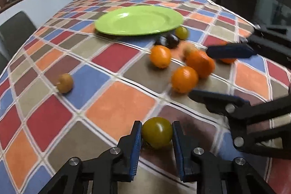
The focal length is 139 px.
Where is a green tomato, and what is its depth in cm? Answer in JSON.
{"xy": [156, 132], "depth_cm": 10.9}
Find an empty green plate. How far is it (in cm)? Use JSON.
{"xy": [139, 20], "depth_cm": 32.9}
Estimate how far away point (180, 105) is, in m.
0.161
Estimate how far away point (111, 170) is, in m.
0.062
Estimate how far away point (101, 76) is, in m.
0.194
